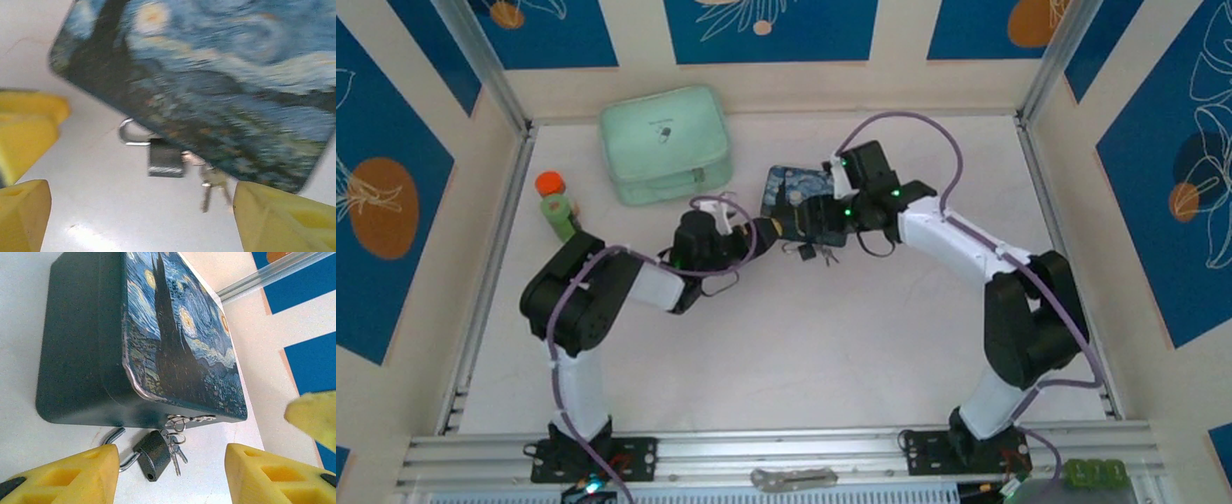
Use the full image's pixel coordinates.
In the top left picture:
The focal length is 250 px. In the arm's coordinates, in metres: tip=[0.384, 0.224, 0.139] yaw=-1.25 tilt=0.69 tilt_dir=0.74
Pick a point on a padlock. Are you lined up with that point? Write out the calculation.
Padlock: at (165, 157)
Where the gripper would land, going straight down: (187, 166)
Offset right in the picture ≈ -0.016 m
Offset up in the picture ≈ 0.008 m
Picture right, in the arm's axes = (cos(yaw), sin(yaw)) = (cos(-1.25), sin(-1.25)) = (0.315, -0.949)
Picture up, in the arm's axes = (-sin(yaw), cos(yaw)) = (0.949, 0.315)
Move = offset right × picture right + offset up × picture up = -0.016 × (0.315, -0.949) + 0.008 × (0.949, 0.315) = (0.003, 0.018) m
Goal = tip + move = (0.384, 0.224) + (0.003, 0.018) = (0.387, 0.242) m
Length of the move = √(0.003² + 0.018²) = 0.018 m
Lined up (within 0.02 m)? 0.018 < 0.02, so yes
